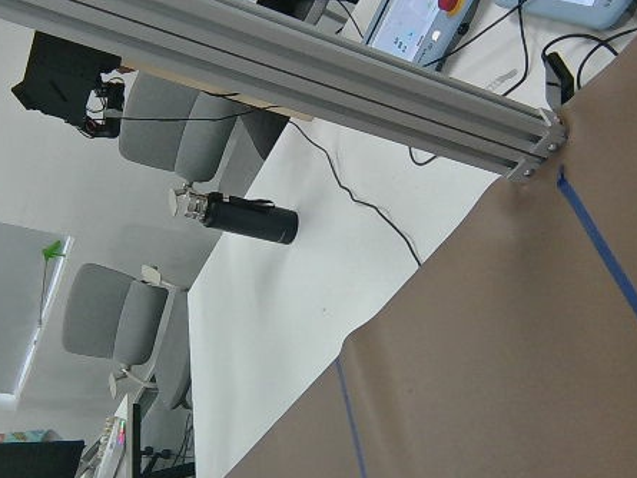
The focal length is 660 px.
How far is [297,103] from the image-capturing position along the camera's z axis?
51.6 centimetres

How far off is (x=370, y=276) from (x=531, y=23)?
1.412 feet

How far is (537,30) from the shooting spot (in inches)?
32.02

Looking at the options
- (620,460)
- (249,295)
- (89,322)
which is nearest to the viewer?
(620,460)

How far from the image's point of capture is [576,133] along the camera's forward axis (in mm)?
596

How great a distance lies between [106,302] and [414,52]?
2342 mm

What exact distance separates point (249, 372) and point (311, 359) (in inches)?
10.36

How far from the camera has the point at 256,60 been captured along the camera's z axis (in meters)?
0.479

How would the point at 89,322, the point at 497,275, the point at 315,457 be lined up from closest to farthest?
the point at 497,275, the point at 315,457, the point at 89,322

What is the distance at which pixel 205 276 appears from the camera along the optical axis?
5.681ft

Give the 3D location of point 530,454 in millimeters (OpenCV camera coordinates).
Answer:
(179, 183, 578)

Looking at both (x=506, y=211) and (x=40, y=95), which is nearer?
(x=506, y=211)

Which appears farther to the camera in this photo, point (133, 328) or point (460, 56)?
point (133, 328)

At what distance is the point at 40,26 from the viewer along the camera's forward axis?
0.427 metres

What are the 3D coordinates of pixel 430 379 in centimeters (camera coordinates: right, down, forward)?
(11.7, 14.8, 70.8)

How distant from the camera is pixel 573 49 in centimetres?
75.3

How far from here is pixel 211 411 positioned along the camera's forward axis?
4.968 feet

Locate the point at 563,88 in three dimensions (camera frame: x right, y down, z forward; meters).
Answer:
(0.258, -0.160, 0.714)

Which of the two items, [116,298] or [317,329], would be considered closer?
[317,329]

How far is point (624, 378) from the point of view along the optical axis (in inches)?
20.22

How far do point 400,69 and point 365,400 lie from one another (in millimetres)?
431

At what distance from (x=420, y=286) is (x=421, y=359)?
0.266 feet

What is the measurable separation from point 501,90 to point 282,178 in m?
0.647
